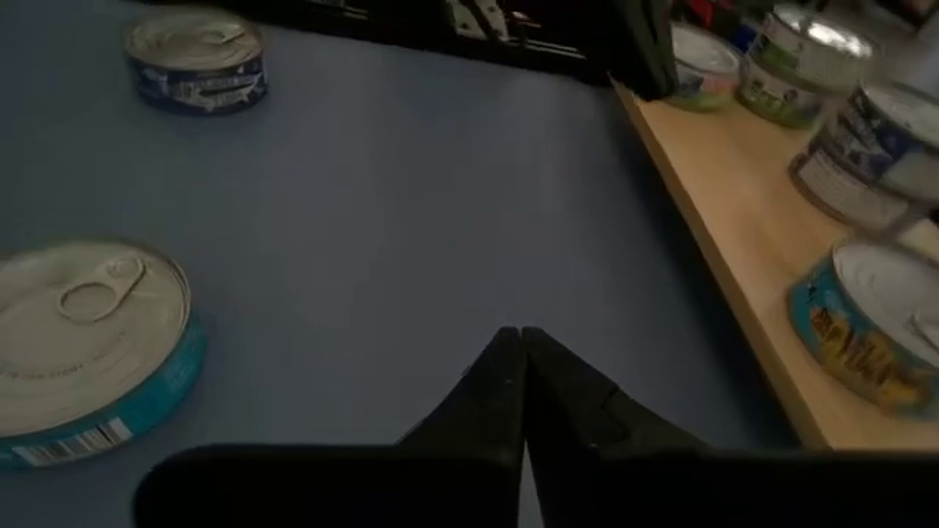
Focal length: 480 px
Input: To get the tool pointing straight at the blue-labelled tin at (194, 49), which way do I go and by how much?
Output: Left: 19cm, up: 8cm.
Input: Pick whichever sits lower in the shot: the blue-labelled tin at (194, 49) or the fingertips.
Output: The fingertips.
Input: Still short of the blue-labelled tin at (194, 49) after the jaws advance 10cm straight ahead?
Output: Yes.
